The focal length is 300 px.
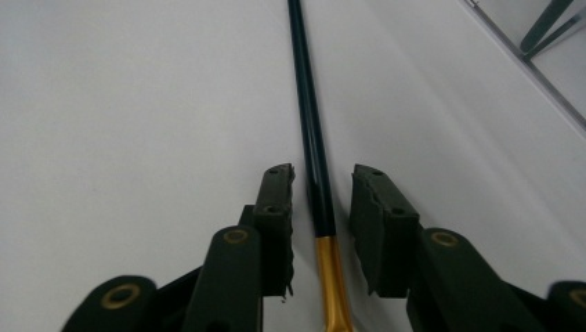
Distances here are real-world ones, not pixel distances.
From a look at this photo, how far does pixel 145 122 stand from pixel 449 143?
122 mm

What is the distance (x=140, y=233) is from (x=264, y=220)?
69 mm

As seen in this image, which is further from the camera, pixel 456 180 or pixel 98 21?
pixel 98 21

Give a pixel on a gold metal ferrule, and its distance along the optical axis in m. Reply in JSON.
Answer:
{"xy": [332, 281], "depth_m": 0.102}

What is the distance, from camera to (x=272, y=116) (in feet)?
0.40

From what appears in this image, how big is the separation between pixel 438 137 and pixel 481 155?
1.7 cm

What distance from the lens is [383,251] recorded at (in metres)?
0.07

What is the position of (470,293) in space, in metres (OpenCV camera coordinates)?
(0.030, 0.021, 0.050)

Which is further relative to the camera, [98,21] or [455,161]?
[98,21]

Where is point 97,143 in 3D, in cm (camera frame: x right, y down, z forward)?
(-8.1, -0.9, 12.4)

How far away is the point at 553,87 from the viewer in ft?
0.38

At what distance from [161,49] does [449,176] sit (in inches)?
5.14

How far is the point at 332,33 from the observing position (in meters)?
0.13

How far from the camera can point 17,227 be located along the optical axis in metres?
0.12

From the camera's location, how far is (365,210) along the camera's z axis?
0.267 ft

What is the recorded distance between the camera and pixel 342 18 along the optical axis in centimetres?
12.9

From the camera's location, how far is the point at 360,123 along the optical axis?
0.12m

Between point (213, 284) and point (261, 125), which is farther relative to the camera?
point (261, 125)
